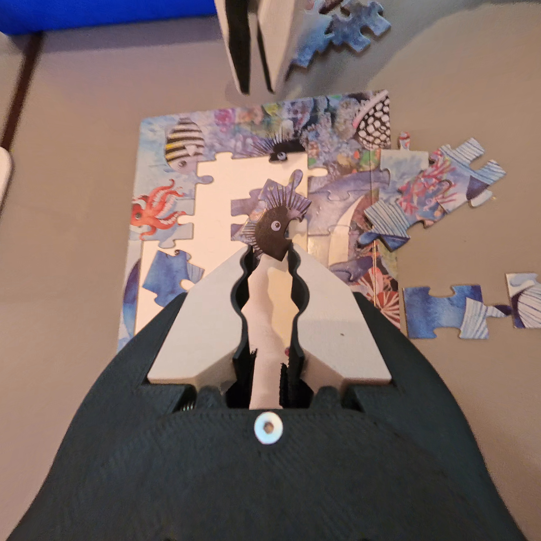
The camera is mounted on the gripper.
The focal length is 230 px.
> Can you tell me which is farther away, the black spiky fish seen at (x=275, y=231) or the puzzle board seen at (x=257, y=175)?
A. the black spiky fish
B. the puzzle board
B
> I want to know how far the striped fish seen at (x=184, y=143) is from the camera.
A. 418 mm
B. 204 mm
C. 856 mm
B
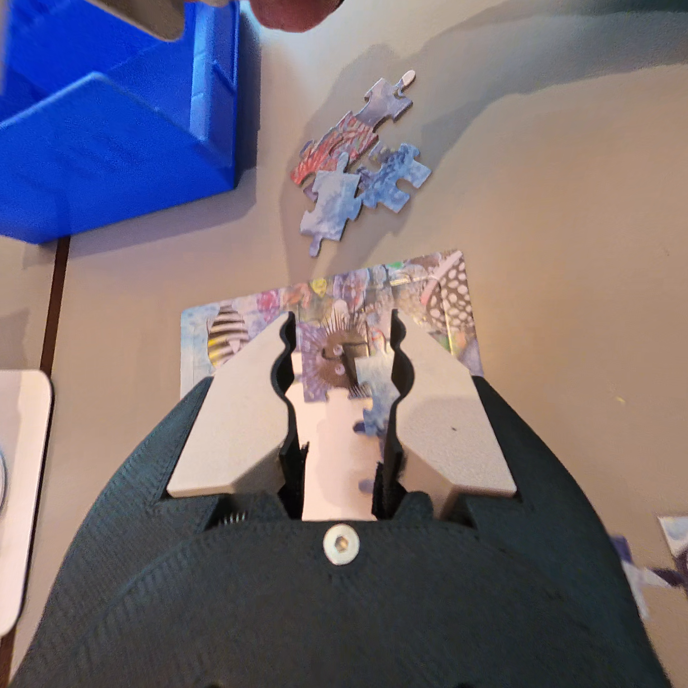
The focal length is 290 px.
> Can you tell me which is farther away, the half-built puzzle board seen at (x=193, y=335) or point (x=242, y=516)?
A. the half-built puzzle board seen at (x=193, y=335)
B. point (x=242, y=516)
A
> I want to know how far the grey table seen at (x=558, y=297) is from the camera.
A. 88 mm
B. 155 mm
B
